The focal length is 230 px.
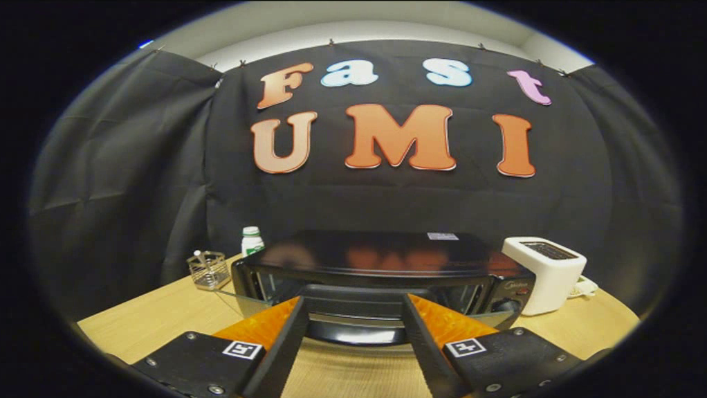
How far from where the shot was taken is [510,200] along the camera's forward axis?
688mm

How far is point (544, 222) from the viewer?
2.143 feet

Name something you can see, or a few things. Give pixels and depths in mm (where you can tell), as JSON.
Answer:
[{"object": "toaster oven", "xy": [384, 272], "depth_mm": 234}, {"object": "wooden table", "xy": [142, 317]}, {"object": "small wire basket", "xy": [209, 270]}, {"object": "white pop-up toaster", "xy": [548, 272]}, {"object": "door handle", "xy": [354, 332]}, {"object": "green cap", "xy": [251, 240], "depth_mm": 580}]

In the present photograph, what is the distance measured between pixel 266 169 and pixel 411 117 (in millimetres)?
640

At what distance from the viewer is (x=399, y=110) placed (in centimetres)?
75.1

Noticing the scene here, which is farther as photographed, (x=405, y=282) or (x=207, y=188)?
(x=207, y=188)

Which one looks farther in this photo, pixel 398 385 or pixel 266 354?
pixel 398 385

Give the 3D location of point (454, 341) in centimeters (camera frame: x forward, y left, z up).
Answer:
(7.6, -4.7, -7.3)

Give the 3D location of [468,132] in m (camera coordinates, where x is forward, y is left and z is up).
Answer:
(0.697, -0.401, 0.280)

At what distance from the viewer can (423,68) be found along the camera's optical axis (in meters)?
0.696

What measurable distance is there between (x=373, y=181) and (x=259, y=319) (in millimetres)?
742

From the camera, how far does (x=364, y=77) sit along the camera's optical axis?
0.760 meters

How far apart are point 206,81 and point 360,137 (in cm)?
98.4

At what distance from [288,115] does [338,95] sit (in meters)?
0.236

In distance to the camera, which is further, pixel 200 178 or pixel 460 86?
pixel 200 178

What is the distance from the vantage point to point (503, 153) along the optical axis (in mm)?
670

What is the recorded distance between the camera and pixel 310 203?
0.903 meters

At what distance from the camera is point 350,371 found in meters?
0.233
